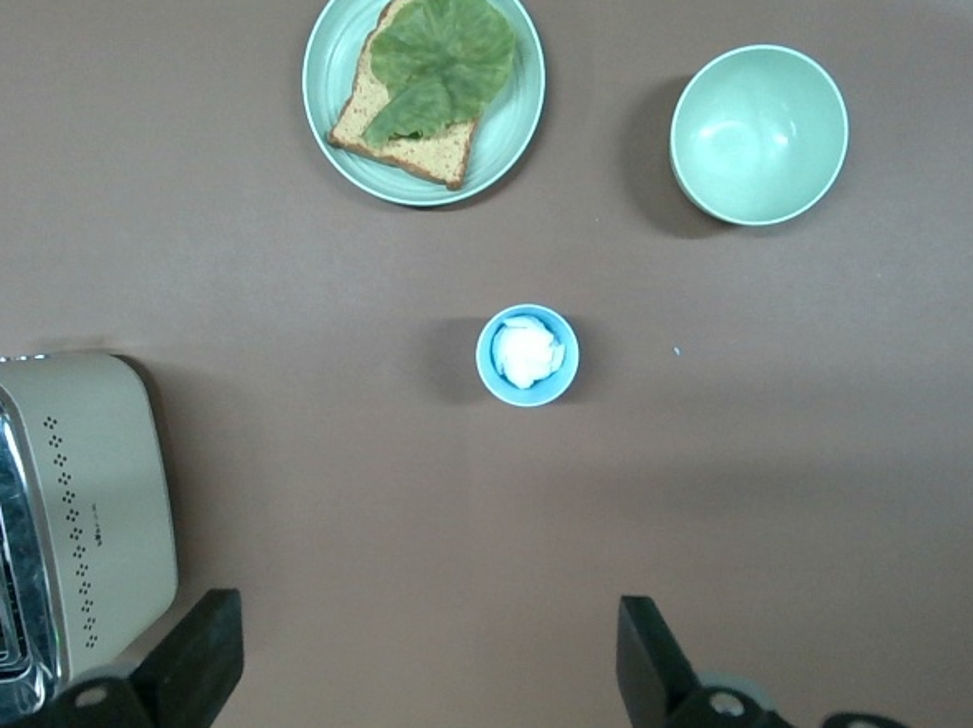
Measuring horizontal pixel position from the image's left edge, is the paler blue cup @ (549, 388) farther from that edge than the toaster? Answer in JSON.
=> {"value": "yes"}
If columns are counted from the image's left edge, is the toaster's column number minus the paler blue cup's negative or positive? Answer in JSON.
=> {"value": "negative"}
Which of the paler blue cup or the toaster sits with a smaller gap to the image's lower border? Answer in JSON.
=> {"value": "the toaster"}
